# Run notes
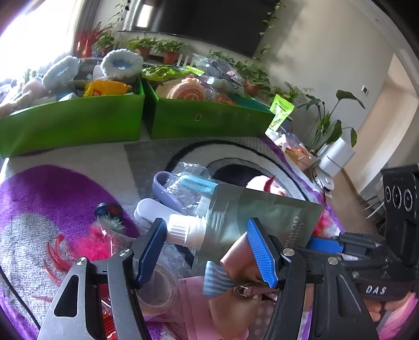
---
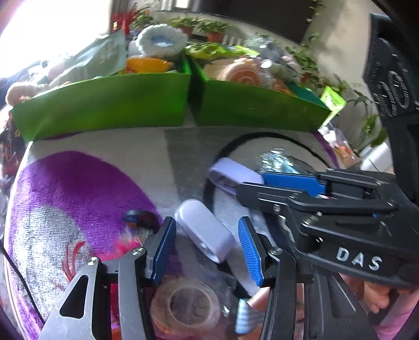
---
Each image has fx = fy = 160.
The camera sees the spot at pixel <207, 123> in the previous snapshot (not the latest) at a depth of 26.2 cm.
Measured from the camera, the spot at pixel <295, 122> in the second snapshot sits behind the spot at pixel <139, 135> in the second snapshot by 7.3 cm.
